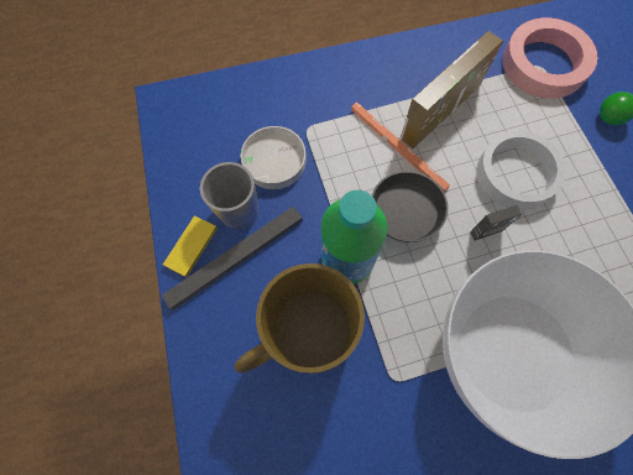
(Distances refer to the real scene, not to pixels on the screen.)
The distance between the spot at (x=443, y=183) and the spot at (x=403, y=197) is 5 cm.
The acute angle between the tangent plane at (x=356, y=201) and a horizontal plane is 0 degrees.
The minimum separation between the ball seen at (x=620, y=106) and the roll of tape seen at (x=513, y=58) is 3 cm.
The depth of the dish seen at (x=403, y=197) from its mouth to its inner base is 2 cm.
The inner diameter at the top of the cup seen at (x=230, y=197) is 5 cm.
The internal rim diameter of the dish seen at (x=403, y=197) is 8 cm.
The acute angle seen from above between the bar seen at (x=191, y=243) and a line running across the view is 63 degrees.
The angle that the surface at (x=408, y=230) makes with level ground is 0 degrees.
